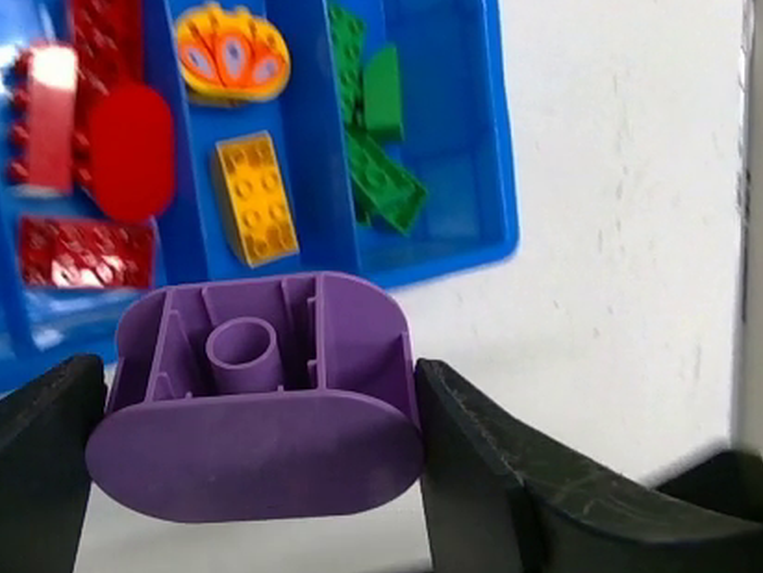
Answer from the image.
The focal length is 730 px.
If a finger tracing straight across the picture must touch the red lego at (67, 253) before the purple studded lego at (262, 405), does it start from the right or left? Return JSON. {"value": "left"}
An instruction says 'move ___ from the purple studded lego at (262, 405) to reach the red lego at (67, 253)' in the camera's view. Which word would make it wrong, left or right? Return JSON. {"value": "right"}
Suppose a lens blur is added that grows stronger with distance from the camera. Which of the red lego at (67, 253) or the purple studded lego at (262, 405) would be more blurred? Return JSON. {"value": "the red lego"}
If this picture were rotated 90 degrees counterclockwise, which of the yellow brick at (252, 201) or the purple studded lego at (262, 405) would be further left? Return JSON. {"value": "the yellow brick"}
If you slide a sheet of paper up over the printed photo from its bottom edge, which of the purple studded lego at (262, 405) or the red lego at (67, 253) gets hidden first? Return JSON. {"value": "the purple studded lego"}
